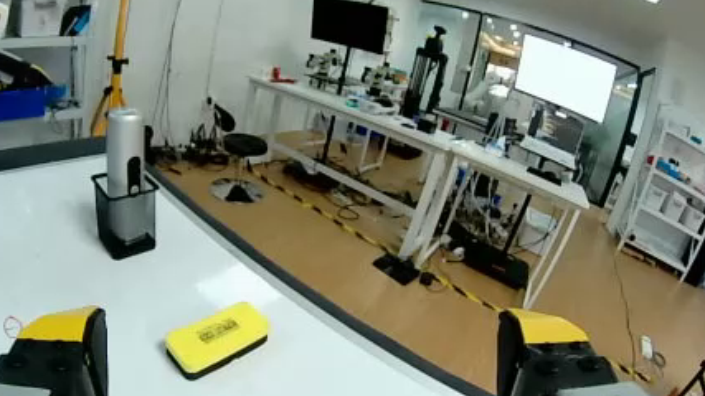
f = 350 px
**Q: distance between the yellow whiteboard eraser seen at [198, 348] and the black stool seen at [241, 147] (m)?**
The distance is about 1.850 m.

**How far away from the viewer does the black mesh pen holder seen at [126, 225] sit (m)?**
The camera is 0.409 m from the black mesh pen holder seen at [126, 225].

